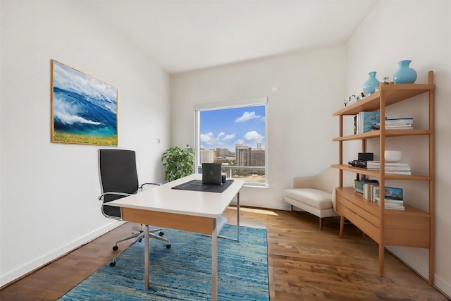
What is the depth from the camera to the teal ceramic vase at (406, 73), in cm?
148.1
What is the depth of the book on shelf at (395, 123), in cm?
150.6
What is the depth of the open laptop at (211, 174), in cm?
181.0
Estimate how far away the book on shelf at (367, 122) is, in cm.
185.5
